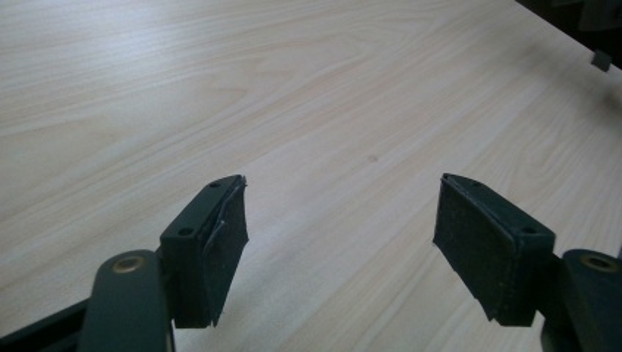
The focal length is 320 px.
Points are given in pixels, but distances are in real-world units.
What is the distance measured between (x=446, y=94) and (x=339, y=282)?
7.62 inches

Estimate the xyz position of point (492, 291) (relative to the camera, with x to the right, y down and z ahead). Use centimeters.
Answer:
(4.2, 2.7, 7.4)

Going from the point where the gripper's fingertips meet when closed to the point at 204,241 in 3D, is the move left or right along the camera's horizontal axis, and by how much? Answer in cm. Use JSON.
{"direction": "left", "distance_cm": 3.3}

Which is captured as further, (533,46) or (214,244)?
(533,46)

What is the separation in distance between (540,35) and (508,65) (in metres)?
0.119

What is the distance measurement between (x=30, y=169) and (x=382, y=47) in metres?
0.262

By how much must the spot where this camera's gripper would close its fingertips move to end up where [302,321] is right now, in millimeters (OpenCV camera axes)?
(-13, 58, 30)

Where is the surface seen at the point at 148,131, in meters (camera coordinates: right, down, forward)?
(-0.090, -0.025, 0.176)

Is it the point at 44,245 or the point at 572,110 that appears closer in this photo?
the point at 44,245

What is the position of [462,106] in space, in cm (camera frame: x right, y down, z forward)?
(12.7, -5.9, 26.7)

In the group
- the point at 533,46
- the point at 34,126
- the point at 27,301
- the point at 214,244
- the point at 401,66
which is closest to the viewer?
the point at 214,244

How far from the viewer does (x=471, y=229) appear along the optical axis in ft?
0.270

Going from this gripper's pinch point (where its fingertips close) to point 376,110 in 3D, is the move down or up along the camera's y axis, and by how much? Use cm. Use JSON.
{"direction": "up", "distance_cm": 5.6}

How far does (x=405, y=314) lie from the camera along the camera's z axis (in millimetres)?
157

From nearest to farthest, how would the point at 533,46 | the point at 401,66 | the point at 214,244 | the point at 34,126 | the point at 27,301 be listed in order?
1. the point at 214,244
2. the point at 27,301
3. the point at 34,126
4. the point at 401,66
5. the point at 533,46

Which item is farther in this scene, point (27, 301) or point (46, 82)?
point (46, 82)

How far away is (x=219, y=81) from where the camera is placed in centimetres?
21.0

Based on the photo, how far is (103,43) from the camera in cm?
20.3

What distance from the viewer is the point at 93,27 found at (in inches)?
8.20

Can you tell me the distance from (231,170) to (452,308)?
139mm

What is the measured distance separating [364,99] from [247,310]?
167 millimetres

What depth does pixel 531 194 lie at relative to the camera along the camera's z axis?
22.9cm

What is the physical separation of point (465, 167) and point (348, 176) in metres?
0.093

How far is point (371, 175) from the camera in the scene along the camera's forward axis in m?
0.200

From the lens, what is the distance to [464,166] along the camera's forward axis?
22.6 centimetres

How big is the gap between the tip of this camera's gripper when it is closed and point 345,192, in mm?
75

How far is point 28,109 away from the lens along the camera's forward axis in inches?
6.51
